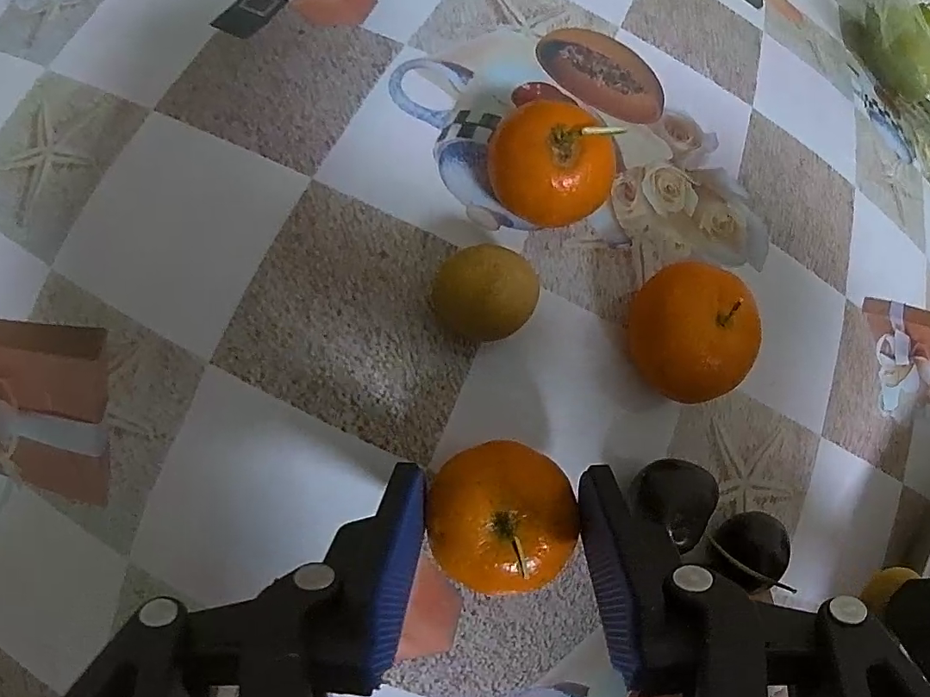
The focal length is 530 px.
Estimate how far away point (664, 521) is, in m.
0.13
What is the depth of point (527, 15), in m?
0.18
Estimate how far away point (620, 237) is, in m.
0.17
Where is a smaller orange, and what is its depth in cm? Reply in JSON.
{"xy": [552, 172], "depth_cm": 13.4}
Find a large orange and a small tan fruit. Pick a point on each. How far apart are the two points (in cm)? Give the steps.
Large orange: at (498, 507), depth ≈ 11.3 cm
Small tan fruit: at (484, 293), depth ≈ 13.1 cm
Difference in the image plane ≈ 4.9 cm
Depth difference = 13.1 − 11.3 = 1.8 cm
Distance = √(difference in the image plane² + depth difference²) = √(4.9² + 1.8²) = 5.2 cm
